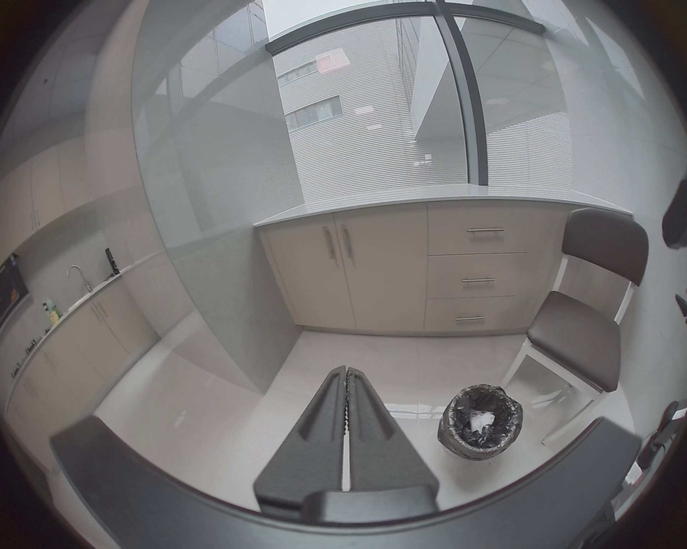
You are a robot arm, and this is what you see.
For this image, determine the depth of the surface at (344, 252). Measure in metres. Approximately 0.816 metres.
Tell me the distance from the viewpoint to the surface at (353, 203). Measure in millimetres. Approximately 731 millimetres.
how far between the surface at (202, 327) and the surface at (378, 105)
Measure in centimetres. Approximately 143.4 centimetres.
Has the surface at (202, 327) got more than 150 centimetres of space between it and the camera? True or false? False.
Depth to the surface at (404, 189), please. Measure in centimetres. Approximately 88.0 centimetres.
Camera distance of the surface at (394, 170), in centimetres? Approximately 100.9 centimetres.
